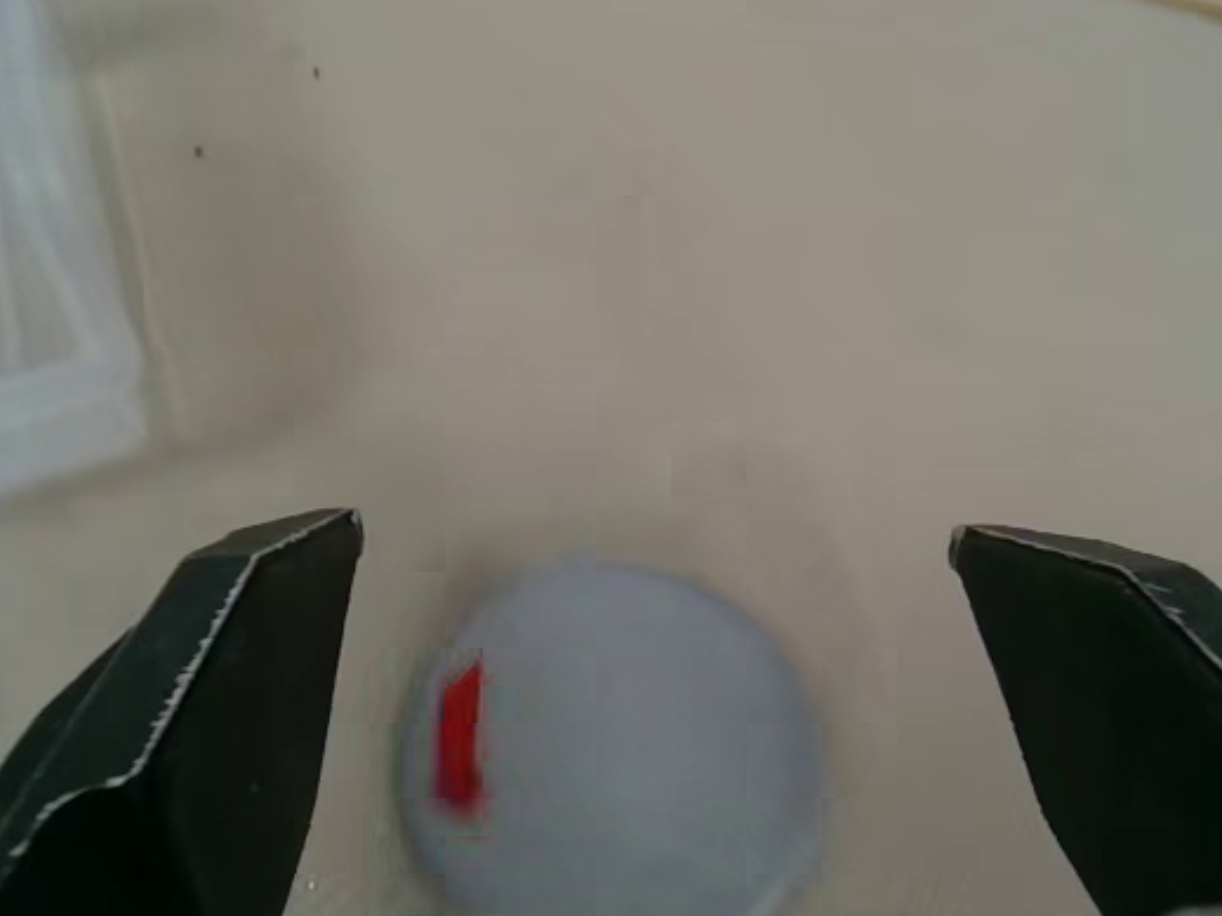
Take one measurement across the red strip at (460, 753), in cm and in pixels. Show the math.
Physical span: about 1.7 cm
Edges: (460, 676), (460, 815)
Span in pixels = 815 - 676 = 139 px
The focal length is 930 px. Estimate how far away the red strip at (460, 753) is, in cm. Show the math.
Distance = focal length * physical span / span in pixels = 930 * 1.7 / 139 = 11.4 cm
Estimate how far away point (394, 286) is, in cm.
16.2
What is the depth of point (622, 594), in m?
0.128
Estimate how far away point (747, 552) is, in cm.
13.4
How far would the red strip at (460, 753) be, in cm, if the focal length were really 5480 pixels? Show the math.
Distance = focal length * physical span / span in pixels = 5480 * 1.7 / 139 = 67.0 cm
